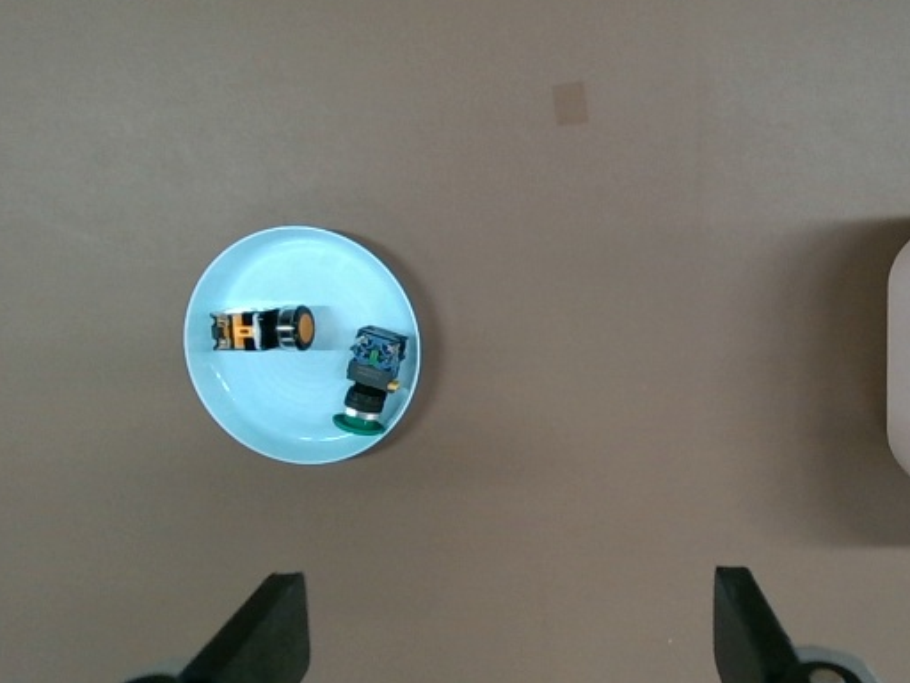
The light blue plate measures 0.184 m across.
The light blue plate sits 0.552 m from the camera.
